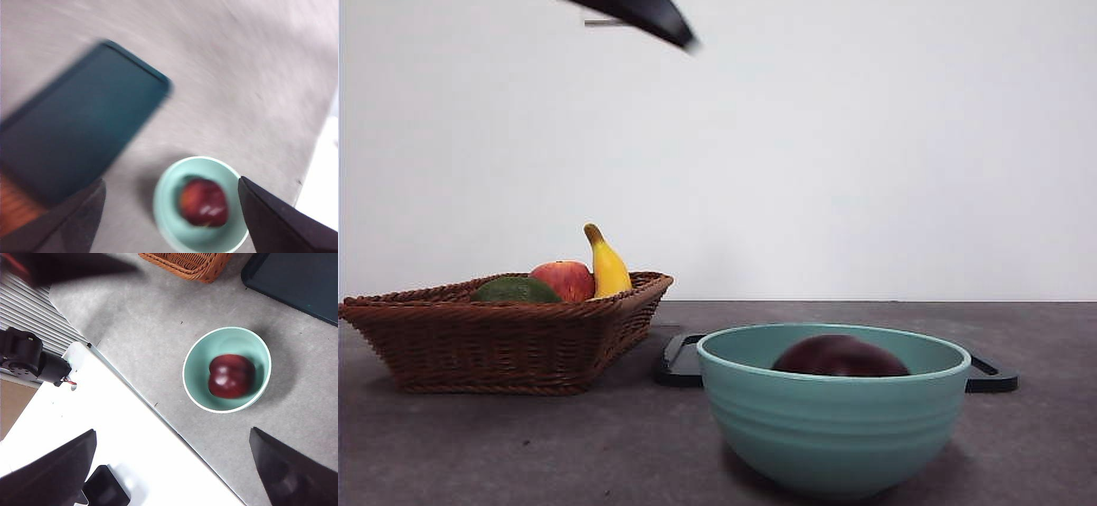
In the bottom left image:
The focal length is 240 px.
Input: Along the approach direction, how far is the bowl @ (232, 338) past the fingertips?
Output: 23.7 cm
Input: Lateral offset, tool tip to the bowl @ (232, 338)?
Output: 8.5 cm to the right
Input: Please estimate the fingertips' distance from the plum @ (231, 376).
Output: 20.2 cm
